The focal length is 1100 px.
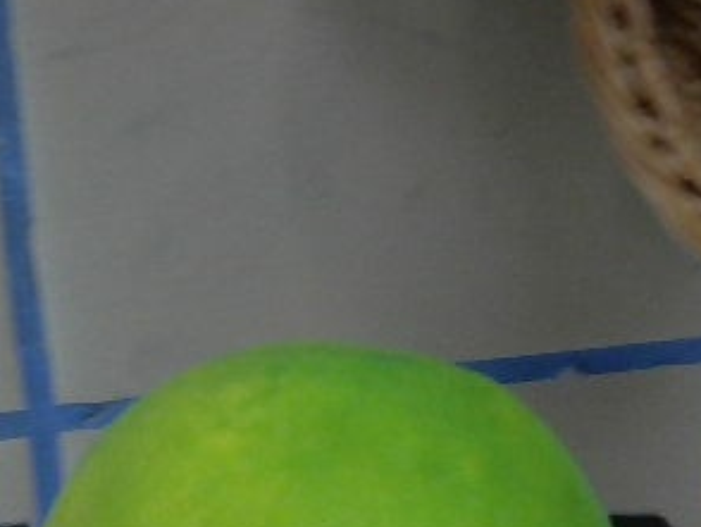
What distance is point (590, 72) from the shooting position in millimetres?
275

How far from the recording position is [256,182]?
1.093 feet

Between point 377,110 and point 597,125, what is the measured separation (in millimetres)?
69

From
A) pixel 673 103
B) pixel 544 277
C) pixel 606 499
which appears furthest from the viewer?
pixel 606 499

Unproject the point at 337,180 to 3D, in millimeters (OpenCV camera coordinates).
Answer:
(-4, -26, 338)

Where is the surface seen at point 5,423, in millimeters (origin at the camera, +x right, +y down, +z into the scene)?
(-110, 51, 349)

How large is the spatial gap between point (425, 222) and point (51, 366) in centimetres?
12.6

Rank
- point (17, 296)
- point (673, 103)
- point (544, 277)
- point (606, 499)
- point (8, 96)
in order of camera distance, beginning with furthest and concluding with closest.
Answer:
point (606, 499)
point (544, 277)
point (17, 296)
point (8, 96)
point (673, 103)

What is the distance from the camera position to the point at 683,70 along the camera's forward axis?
1.122ft

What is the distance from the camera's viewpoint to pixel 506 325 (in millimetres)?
369

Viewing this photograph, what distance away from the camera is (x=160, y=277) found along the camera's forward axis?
34.0cm

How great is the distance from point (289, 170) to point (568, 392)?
0.12m

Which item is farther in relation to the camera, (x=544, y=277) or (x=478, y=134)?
(x=544, y=277)

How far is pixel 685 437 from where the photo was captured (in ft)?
1.31

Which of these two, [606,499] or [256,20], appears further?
[606,499]

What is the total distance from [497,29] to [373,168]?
0.06 m

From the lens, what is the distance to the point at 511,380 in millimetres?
377

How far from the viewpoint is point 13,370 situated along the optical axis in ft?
1.12

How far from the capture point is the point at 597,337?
1.237ft

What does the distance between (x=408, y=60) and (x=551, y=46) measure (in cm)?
4.4

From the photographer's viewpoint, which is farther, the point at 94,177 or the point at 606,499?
the point at 606,499

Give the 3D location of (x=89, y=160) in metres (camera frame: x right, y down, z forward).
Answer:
(-0.077, -0.030, 0.321)

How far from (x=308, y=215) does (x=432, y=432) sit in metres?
0.20
